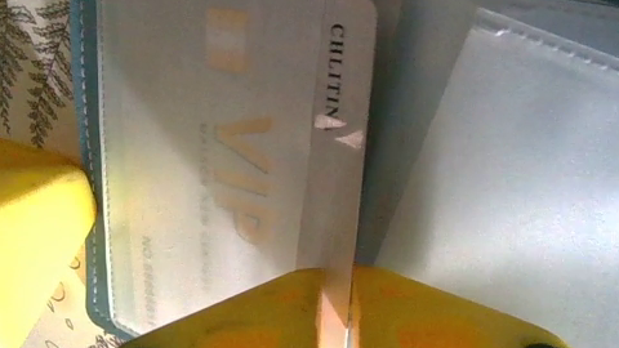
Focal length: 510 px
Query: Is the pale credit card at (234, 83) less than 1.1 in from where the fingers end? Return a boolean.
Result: False
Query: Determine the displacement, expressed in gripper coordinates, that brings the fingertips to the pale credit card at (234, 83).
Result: Left 0.8 in, up 1.3 in and forward 0.8 in
